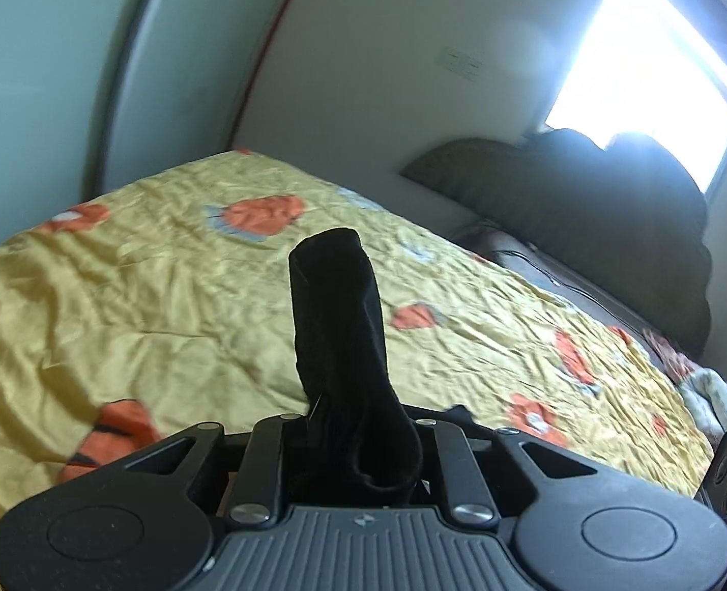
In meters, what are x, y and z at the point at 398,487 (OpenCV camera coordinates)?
(0.009, 0.049, 0.089)

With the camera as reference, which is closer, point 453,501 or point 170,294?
point 453,501

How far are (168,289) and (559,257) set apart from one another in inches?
65.04

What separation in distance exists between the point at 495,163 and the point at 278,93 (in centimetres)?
100.8

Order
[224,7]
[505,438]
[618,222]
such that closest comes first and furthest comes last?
[505,438] → [224,7] → [618,222]

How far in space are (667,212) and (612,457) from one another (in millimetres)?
1587

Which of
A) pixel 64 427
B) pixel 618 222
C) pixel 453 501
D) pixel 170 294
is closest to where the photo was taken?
pixel 453 501

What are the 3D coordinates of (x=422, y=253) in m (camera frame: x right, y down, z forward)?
(0.111, -0.079, 0.711)

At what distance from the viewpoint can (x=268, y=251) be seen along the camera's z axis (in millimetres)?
461

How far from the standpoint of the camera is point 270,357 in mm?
315

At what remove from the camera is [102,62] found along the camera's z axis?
1.994 ft

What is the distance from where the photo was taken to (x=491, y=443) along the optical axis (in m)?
0.089

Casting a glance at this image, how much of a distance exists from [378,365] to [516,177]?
5.420ft

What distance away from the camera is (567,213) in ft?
4.906

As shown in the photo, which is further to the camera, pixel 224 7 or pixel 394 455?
pixel 224 7

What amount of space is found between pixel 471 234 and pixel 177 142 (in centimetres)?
117.0

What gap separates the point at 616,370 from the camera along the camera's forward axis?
677mm

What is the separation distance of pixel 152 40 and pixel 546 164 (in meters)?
1.554

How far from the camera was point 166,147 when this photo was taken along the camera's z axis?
1130 millimetres

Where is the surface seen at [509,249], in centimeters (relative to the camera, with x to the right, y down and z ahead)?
(51.1, -16.7, 127.3)

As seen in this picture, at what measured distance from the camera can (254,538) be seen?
0.170ft

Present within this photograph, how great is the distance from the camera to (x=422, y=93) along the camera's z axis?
1472 mm

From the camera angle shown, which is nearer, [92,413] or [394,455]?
[394,455]
